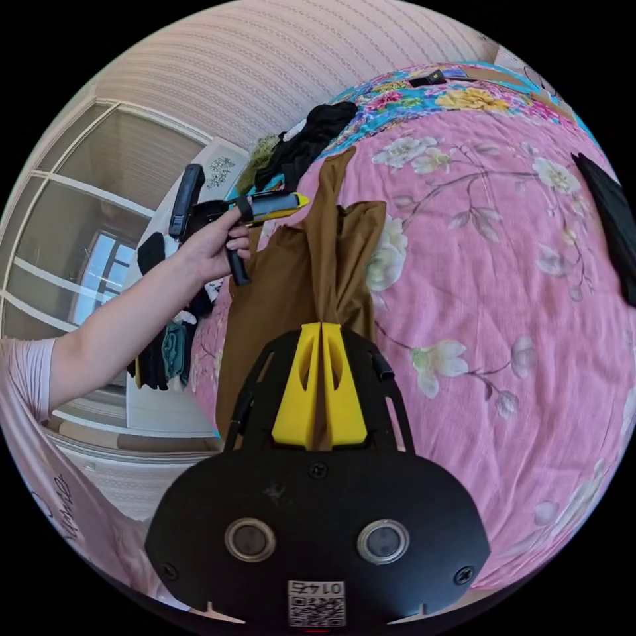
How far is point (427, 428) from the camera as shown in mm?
137

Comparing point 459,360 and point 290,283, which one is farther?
point 290,283

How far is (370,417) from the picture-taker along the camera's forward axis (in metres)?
0.063

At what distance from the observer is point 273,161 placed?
60.9cm

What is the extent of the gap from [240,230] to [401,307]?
0.230 metres

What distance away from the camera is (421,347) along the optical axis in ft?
0.539

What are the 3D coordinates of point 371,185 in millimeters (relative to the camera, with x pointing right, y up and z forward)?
(89, 238, 259)

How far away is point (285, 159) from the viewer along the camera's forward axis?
51.0 centimetres

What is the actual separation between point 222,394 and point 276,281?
0.306 m

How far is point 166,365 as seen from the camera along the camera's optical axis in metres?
0.617

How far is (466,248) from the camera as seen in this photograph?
0.497 feet

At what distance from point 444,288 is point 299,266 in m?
0.248

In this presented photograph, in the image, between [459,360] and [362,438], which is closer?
[362,438]

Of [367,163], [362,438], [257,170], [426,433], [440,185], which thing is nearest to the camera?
[362,438]

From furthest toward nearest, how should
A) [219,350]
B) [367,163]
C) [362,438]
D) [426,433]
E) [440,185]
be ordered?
1. [219,350]
2. [367,163]
3. [440,185]
4. [426,433]
5. [362,438]

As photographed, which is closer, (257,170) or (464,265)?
(464,265)

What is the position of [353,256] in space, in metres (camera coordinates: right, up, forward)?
(0.040, 0.082, 0.213)

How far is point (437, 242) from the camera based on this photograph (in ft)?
0.574

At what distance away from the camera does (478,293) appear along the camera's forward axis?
138mm

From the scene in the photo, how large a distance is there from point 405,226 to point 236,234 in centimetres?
22.6

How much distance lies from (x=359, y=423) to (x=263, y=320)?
32.8 centimetres

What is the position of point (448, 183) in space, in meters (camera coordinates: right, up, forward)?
(0.172, 0.188, 0.169)
